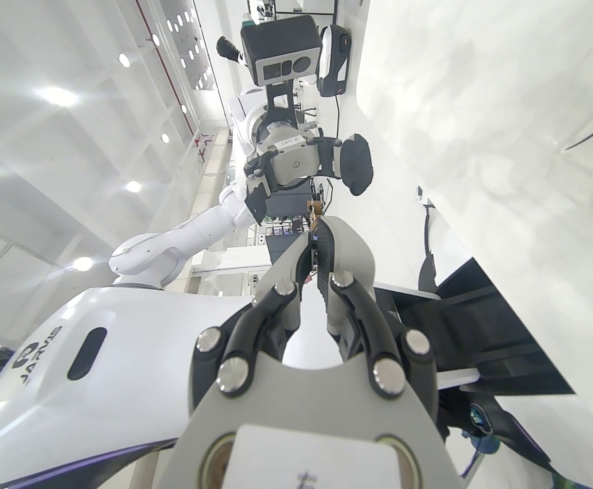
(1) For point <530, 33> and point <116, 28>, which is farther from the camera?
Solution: point <116, 28>
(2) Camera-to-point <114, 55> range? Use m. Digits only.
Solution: 4.12
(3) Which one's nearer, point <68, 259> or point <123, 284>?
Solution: point <123, 284>
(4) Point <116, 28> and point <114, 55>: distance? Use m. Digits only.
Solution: 0.56
